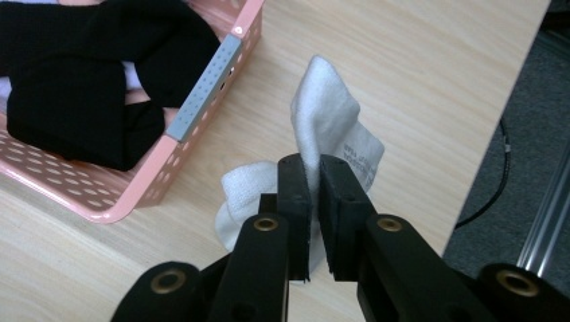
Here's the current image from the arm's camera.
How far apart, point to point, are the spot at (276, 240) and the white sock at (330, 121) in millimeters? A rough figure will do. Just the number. 79
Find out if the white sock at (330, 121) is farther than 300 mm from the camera no
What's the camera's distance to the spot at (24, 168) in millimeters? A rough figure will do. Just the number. 180
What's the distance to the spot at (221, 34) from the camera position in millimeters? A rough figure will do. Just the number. 276
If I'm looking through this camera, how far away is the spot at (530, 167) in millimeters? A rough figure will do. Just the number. 960
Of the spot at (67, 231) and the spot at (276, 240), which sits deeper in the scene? spot at (67, 231)
